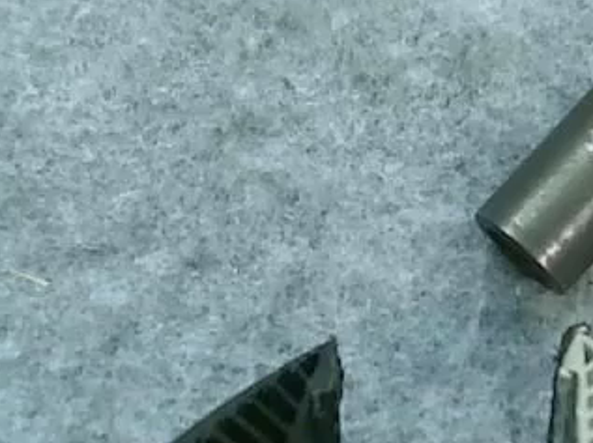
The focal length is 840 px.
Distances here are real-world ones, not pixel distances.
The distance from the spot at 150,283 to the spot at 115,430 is one inch.
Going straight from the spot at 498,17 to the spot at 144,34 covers two inches.
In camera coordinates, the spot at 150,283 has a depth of five inches.
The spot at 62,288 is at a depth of six inches.
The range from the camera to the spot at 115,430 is five inches.
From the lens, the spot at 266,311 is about five inches away.
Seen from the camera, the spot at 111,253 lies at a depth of six inches.
